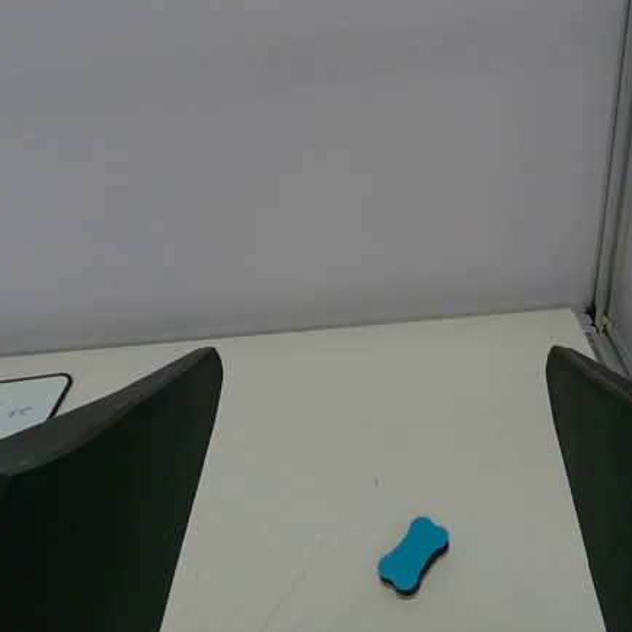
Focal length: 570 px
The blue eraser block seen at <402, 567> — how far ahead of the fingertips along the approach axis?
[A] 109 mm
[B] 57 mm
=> [B]
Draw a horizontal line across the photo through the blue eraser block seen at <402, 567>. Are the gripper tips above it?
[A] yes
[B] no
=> [A]
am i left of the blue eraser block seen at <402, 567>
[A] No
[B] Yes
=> [B]
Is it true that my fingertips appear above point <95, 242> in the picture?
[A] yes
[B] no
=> [B]
